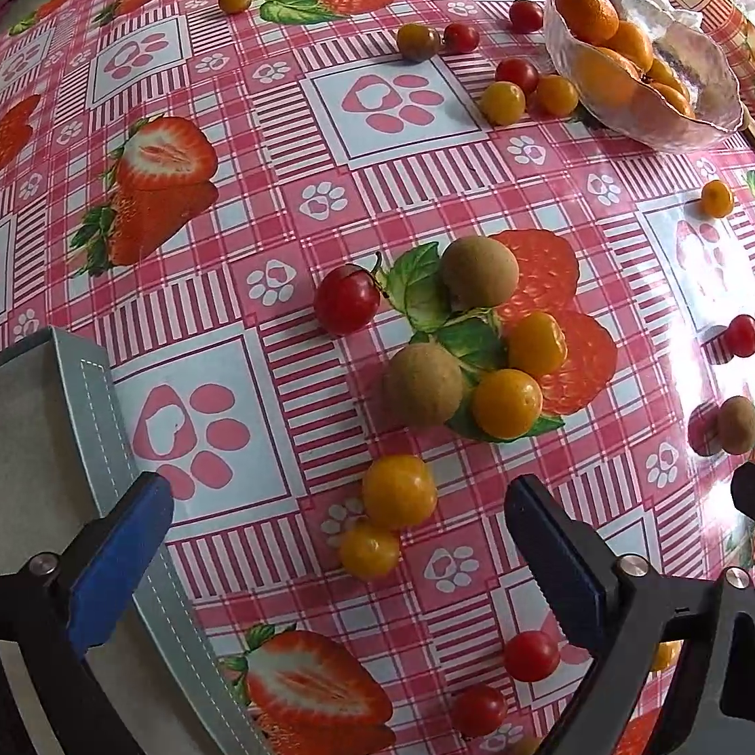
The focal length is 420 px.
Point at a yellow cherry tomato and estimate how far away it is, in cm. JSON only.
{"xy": [399, 486], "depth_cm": 12.2}
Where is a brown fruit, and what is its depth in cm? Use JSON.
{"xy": [477, 268], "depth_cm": 13.1}
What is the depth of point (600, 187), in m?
0.155
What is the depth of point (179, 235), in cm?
16.5
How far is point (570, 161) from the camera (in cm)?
15.9
